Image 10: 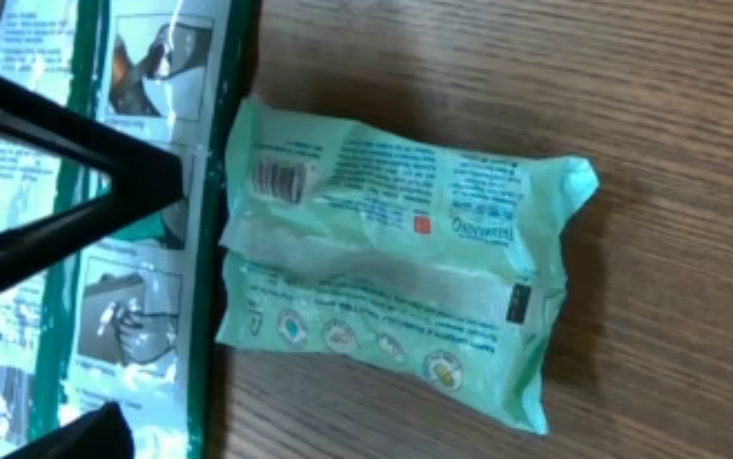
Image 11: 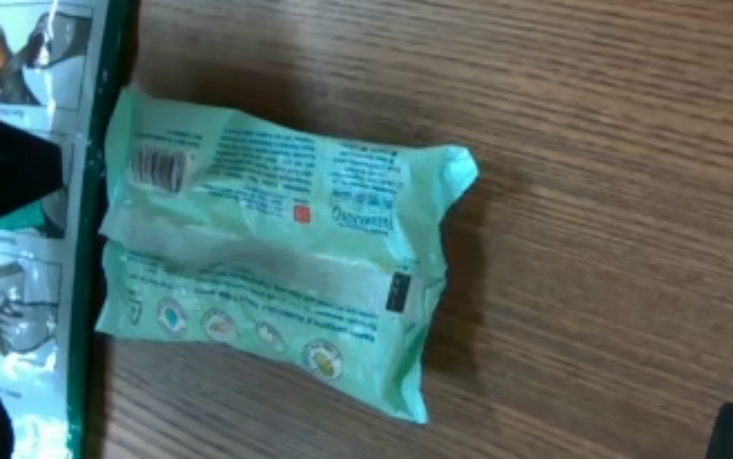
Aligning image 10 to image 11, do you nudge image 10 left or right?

left

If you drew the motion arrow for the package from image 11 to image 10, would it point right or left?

right

